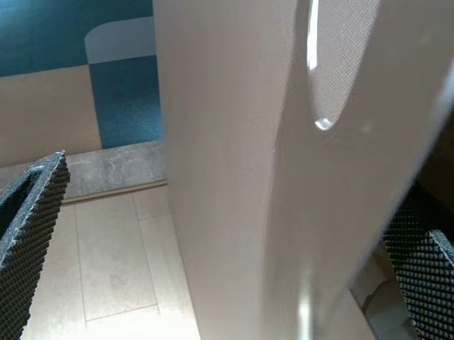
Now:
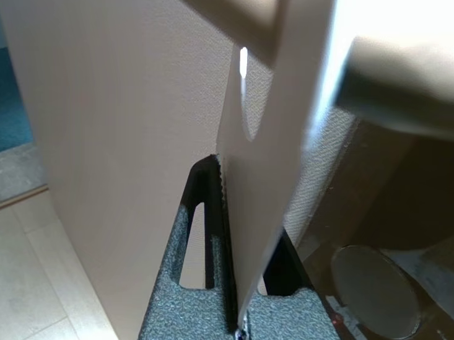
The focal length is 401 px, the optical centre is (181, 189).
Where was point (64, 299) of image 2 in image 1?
[158, 287]
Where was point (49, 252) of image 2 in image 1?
[155, 242]
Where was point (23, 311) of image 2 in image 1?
[121, 288]
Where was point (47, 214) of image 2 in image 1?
[161, 207]
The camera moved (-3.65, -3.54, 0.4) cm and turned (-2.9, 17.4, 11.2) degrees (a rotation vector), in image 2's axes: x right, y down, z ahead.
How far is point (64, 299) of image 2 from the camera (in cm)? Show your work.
In image 1: (158, 287)
Lens distortion: small
Corrected for the turn = (158, 287) rotated by (2.9, -17.4, -11.2) degrees = (51, 286)
Shift in x = 51 − 64 = -13 px
Pixels from centre = 51 − 181 = -130 px
Depth = (focal length × move right − pixels from centre × move ahead) / shift = (401 × (-3.65) − (-130) × 0.4) / (-13) = (-1463.65 − (-52)) / (-13) = -1411.65 / (-13) = 108.6 cm
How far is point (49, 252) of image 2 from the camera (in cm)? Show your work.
In image 1: (155, 242)
Lens distortion: small
Corrected for the turn = (155, 242) rotated by (2.9, -17.4, -11.2) degrees = (37, 241)
Shift in x = 37 − 49 = -12 px
Pixels from centre = 37 − 181 = -144 px
Depth = (focal length × move right − pixels from centre × move ahead) / shift = (401 × (-3.65) − (-144) × 0.4) / (-12) = (-1463.65 − (-57.6)) / (-12) = -1406.05 / (-12) = 117.2 cm
